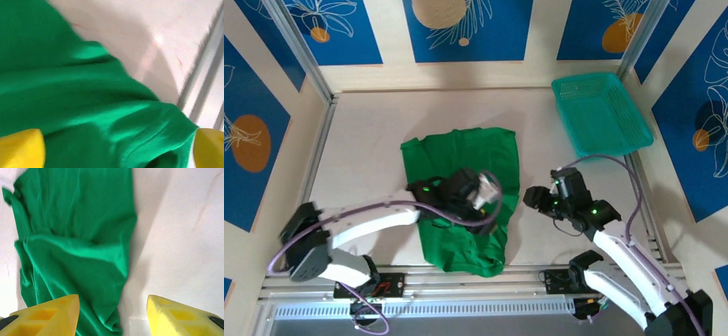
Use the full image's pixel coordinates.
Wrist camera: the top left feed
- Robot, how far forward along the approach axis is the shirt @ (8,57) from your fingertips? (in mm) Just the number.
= 84
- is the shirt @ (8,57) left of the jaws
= yes
